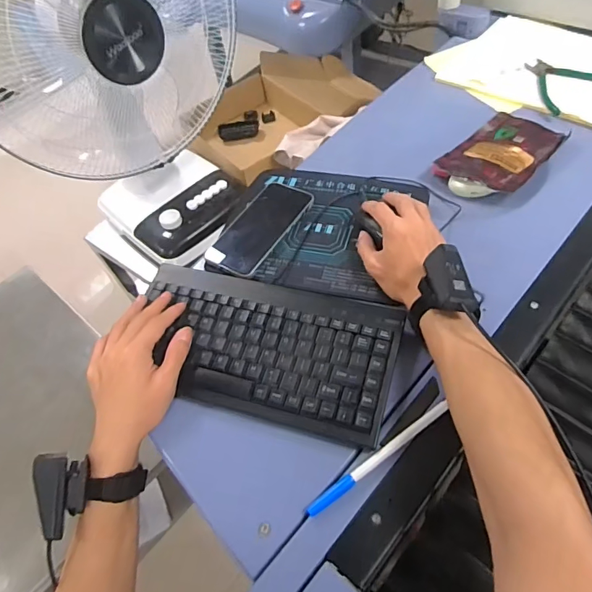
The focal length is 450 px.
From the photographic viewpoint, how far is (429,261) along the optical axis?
0.443m

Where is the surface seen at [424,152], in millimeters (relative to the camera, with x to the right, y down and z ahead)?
(196, -217, 683)

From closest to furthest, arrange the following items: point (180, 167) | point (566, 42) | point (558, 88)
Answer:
point (558, 88), point (566, 42), point (180, 167)

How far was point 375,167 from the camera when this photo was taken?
67.9cm

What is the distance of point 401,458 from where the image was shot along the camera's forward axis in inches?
15.98

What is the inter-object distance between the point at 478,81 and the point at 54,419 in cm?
88.9

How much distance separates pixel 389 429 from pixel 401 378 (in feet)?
0.179

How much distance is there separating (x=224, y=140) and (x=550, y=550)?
112.4 cm

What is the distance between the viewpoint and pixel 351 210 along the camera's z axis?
593 mm

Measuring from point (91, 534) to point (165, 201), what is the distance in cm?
75.5

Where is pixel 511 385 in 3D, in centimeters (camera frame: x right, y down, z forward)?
(16.0, 6.7, 33.4)

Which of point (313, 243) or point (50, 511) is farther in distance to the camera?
point (313, 243)

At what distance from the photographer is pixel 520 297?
19.41 inches

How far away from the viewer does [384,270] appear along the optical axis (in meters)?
0.492

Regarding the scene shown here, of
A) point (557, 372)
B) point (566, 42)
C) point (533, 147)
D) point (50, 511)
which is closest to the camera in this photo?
point (50, 511)

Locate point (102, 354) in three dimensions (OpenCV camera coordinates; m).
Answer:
(-0.196, 0.059, 0.457)

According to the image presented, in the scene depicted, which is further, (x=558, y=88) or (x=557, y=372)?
(x=558, y=88)

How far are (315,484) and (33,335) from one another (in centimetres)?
76.8

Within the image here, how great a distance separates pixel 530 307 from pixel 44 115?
76.6cm

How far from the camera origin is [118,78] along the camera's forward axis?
71.7 cm

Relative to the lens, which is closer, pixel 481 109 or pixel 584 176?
pixel 584 176

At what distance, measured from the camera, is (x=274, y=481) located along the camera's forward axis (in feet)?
1.346

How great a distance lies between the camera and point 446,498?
390 mm
